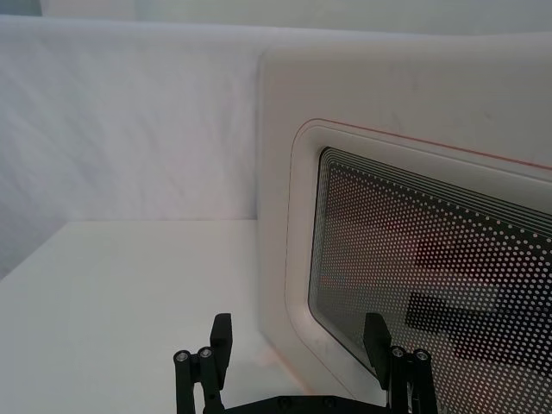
1. Checking: how far is the point at [222, 43] from my camera right now? I need it in m. Format: JSON
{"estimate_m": 0.47}
2. Estimate depth: the point at [427, 171]. I need it in m. Format: JSON
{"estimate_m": 0.15}
3. Tell me which of the point at [351, 207] and the point at [214, 254] sits nearer to the lens. Format: JSON
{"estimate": "point at [351, 207]"}
4. Estimate depth: the point at [185, 49]. I need it in m. Format: JSON
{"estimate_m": 0.47}
5. distance camera the point at [247, 217]
I need it in m. Format: JSON
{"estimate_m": 0.57}
6. How much distance separates the camera from the point at [291, 122]? I need it in m. Format: JSON
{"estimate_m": 0.22}
7. Could you work out the distance between the point at [214, 254] and the point at [291, 122]? I need it in m. Format: JSON
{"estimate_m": 0.29}
